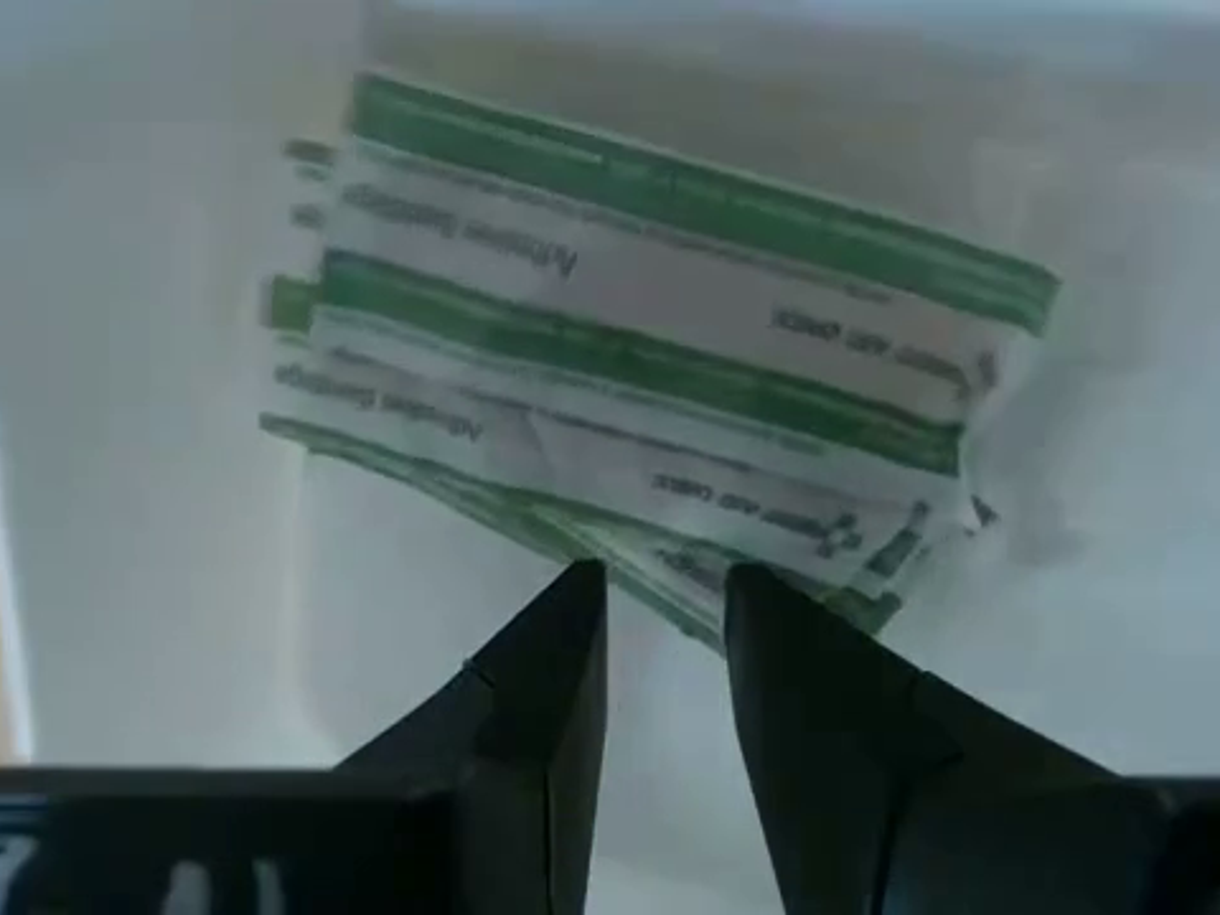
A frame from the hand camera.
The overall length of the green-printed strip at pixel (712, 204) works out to 9.6 cm.
